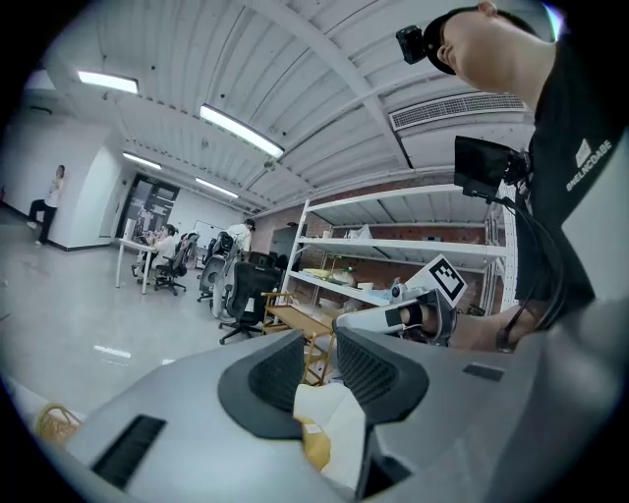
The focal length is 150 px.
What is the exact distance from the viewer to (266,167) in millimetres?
2047

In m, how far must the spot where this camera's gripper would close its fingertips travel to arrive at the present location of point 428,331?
0.126

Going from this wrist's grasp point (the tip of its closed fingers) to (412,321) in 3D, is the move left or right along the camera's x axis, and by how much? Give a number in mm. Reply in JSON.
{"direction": "right", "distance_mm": 98}

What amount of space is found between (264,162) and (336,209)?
1.432 meters

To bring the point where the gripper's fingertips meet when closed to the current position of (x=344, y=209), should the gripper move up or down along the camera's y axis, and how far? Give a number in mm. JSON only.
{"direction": "up", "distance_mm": 543}

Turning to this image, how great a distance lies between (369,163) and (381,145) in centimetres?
38.2

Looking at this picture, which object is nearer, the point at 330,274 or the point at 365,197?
the point at 365,197

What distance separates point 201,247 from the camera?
4088mm

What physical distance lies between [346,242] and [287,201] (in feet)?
9.026

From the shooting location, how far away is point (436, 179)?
1352 millimetres

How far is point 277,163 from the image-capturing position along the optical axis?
7.711ft

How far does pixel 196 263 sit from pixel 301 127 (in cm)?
281.6

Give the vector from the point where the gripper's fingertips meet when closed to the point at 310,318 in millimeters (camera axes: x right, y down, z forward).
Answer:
(-64, 508, 1126)

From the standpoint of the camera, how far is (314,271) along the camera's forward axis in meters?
1.597

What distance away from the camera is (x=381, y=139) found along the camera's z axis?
59.16 inches

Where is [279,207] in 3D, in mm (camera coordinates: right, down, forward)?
(-947, -1205, 3661)

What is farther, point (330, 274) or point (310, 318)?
point (330, 274)

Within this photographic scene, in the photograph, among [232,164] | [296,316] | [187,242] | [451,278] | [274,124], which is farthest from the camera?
[232,164]

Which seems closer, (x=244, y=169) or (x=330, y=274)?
(x=330, y=274)

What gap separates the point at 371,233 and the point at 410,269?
2.095 ft

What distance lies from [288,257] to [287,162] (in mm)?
1686

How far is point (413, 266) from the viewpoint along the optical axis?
4.406ft

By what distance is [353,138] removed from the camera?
160.1cm

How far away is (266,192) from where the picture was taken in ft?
11.998

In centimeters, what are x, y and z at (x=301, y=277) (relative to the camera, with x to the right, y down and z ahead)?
(-16.2, 24.4, 155.5)

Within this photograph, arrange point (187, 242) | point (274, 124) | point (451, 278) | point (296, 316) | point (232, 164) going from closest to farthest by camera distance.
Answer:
point (451, 278)
point (296, 316)
point (274, 124)
point (187, 242)
point (232, 164)

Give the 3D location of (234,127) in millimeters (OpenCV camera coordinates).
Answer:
(-964, -1500, 1295)
